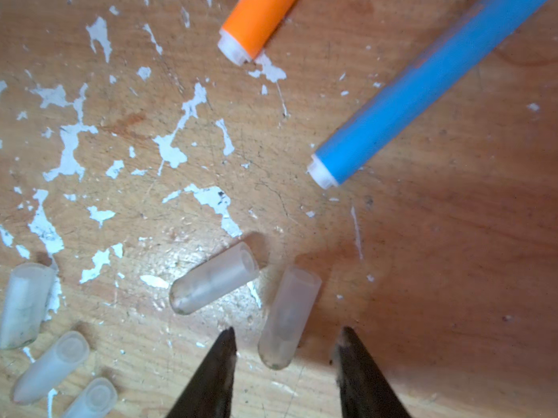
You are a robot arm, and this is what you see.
Suppose each object is pasted where the other one was. Is the blue pen seen at (430, 65) now to the right or left of the orange pen seen at (269, 3)?
=> Left
Seen from the camera, does reaching the blue pen seen at (430, 65) from its left put the hand between the orange pen seen at (269, 3) and the blue pen seen at (430, 65)?
=> Yes
